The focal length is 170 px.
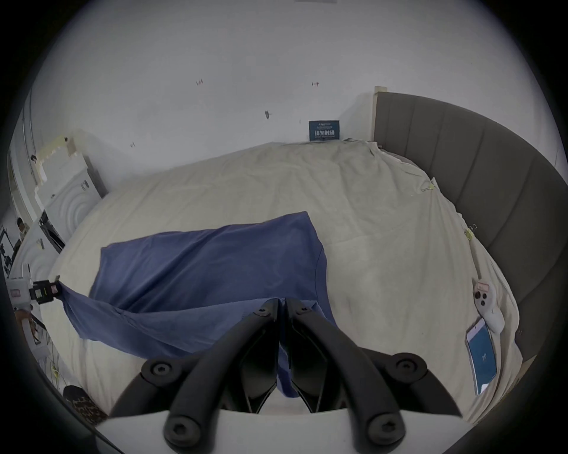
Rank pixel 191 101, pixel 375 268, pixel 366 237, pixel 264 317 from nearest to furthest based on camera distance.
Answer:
pixel 264 317 → pixel 375 268 → pixel 366 237 → pixel 191 101

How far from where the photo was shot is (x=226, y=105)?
28.33 inches

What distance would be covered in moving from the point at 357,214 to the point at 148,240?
0.536m

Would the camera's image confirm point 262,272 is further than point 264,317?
Yes

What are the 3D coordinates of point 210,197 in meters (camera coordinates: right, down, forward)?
(-0.229, -0.092, 0.488)

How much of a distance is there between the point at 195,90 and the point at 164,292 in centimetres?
98.5

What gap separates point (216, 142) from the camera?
86.0 centimetres

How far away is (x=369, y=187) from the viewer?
1.364ft

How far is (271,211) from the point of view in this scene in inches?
15.65

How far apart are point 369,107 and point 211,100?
0.880 meters

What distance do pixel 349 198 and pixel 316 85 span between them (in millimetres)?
721

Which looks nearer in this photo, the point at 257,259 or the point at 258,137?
the point at 257,259

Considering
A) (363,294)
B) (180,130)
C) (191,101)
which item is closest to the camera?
(363,294)

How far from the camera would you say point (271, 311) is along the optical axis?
8.6 centimetres

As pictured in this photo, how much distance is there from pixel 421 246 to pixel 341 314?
0.700ft

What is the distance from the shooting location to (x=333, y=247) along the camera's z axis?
30.0 centimetres

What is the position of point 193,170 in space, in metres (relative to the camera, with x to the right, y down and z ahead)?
(-0.451, -0.279, 0.724)

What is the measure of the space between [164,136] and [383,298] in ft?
4.173

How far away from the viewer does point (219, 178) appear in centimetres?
59.0

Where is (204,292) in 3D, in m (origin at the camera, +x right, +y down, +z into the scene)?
(-0.136, 0.111, 0.252)

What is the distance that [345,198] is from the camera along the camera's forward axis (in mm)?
397

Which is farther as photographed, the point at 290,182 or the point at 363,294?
the point at 290,182

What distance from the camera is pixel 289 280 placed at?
25.8cm
